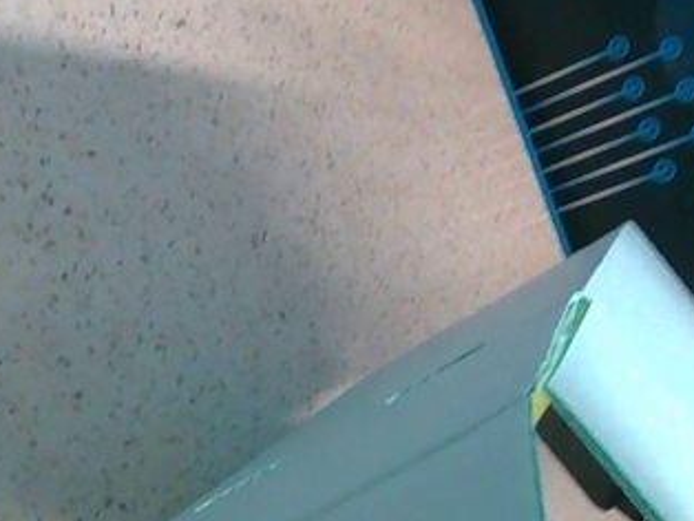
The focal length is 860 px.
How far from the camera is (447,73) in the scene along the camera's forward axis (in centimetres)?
60.3

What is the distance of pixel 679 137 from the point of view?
2.233ft

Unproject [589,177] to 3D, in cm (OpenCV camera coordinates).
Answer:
(20.7, -7.1, 72.1)

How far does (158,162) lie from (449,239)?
23.4cm

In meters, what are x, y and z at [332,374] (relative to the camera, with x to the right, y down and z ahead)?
(-0.005, 0.048, 0.369)

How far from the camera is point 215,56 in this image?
0.374 metres

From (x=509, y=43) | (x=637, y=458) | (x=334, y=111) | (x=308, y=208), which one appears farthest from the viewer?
(x=509, y=43)

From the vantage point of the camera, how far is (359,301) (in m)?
0.405

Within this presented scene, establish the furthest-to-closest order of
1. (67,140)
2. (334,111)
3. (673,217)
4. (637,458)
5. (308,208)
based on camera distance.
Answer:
1. (673,217)
2. (334,111)
3. (308,208)
4. (67,140)
5. (637,458)

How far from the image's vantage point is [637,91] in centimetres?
69.5

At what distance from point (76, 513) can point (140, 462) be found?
29 millimetres

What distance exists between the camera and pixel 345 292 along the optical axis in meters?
0.399

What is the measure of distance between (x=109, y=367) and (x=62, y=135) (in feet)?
0.256

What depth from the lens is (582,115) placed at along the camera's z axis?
2.366 feet

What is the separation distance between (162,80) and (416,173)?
20.2 cm

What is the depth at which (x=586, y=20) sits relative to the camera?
71.2cm

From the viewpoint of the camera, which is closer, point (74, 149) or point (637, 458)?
point (637, 458)

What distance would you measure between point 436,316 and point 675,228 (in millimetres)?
319

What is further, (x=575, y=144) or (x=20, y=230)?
(x=575, y=144)

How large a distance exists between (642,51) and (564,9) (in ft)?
0.253

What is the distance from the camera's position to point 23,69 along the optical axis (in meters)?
0.283

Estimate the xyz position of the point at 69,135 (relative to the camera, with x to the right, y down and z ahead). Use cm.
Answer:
(-9.1, -4.1, 28.9)
